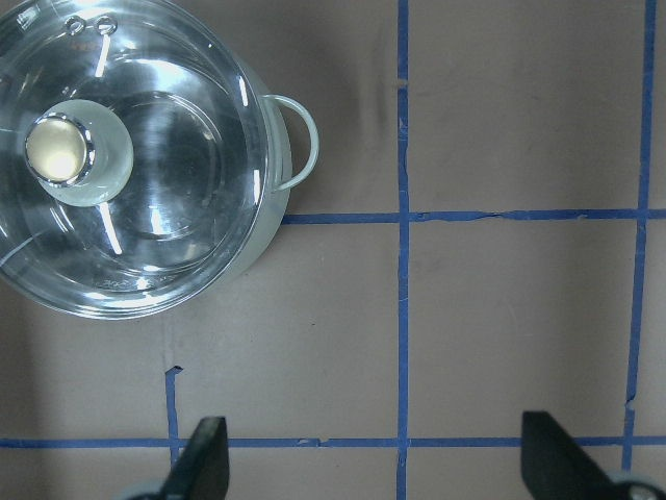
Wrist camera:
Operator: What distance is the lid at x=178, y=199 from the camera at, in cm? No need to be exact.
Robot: ~38 centimetres
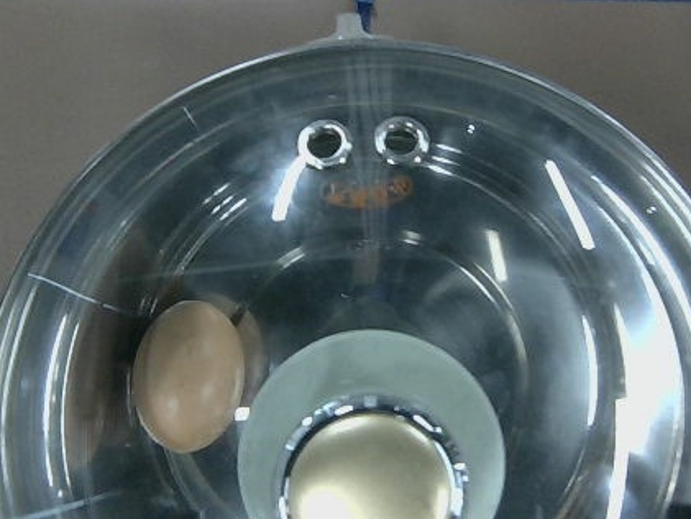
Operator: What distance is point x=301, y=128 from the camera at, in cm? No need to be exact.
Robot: ~26 centimetres
